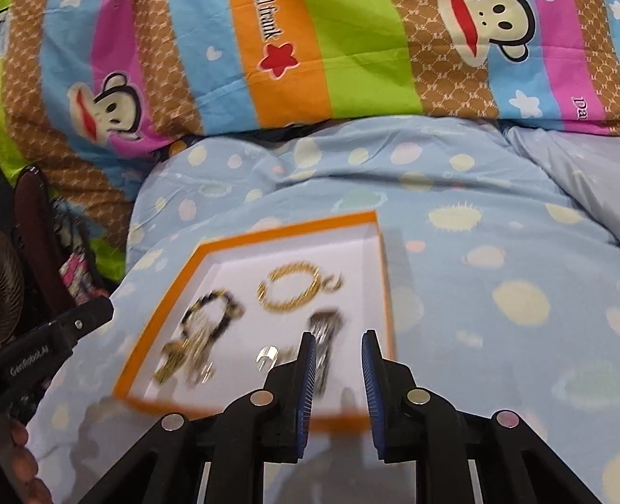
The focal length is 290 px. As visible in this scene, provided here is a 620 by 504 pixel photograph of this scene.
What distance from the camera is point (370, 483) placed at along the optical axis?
11.0 centimetres

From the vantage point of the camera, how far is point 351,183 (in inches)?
15.50

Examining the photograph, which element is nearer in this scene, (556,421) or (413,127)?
(556,421)

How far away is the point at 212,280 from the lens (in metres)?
0.314

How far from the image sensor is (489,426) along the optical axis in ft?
0.190

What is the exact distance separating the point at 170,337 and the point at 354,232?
0.211 metres

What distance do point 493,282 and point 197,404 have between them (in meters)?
0.249

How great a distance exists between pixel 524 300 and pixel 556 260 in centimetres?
6.6

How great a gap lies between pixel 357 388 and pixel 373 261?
5.09 inches

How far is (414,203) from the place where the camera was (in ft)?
1.109

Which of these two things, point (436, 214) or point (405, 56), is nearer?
point (436, 214)

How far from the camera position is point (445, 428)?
0.058 m

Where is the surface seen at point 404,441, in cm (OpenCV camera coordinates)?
(2.3, 4.8, 6.1)

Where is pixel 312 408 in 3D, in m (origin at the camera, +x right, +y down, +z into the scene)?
(0.000, 0.095, 0.161)

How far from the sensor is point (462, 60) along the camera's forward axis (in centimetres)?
36.8

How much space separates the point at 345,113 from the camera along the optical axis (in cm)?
44.8
